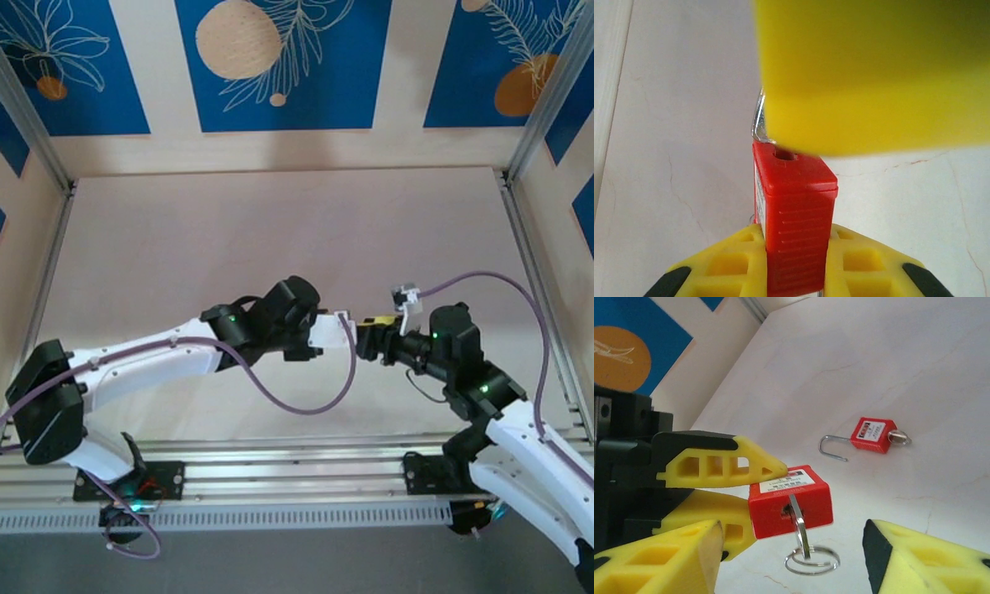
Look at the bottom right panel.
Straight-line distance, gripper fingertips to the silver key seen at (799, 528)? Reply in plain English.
Measured at the fingertips, my distance to the silver key seen at (799, 528) is 0.8 centimetres.
